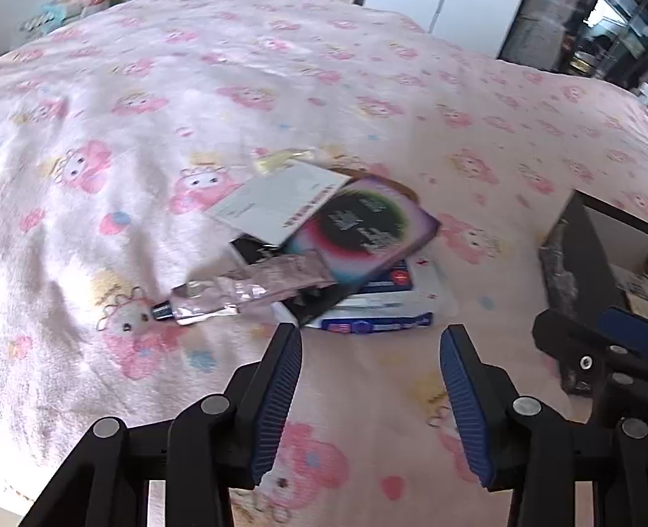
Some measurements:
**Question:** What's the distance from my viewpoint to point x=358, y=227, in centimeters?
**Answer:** Roughly 36.4 centimeters

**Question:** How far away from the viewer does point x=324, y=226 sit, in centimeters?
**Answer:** Roughly 36.2 centimeters

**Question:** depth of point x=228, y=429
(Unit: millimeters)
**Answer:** Roughly 78 millimeters

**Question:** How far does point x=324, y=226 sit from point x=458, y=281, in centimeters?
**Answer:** Roughly 15.0 centimeters

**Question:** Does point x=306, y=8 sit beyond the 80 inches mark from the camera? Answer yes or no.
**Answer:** No

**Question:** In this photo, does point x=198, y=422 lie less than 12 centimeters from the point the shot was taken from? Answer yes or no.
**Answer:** Yes

